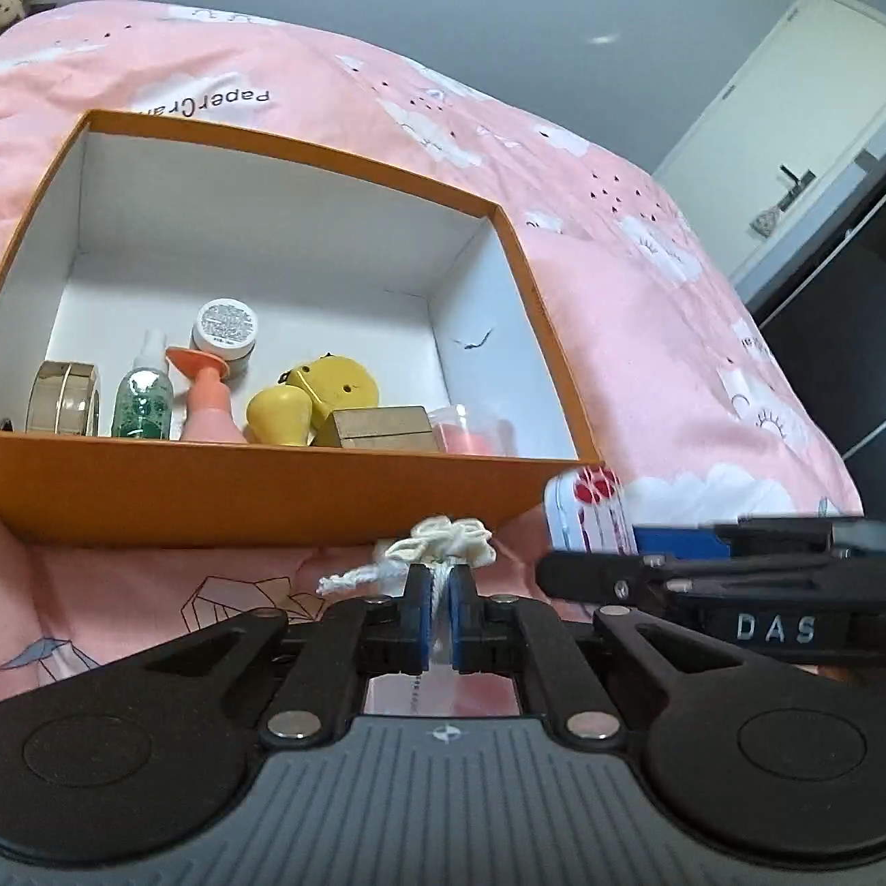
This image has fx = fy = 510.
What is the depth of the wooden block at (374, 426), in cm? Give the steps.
Real span: about 6.3 cm
Opposite edges: (321, 425), (433, 429)
Span in the image = sqrt((433 - 321)^2 + (429 - 425)^2) = 112 px
Depth = focal length * real span / span in the image = 510 * 6.3 / 112 = 28.7 cm
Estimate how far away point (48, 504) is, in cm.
16.2
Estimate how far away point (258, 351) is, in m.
0.315
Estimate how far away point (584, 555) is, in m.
0.165
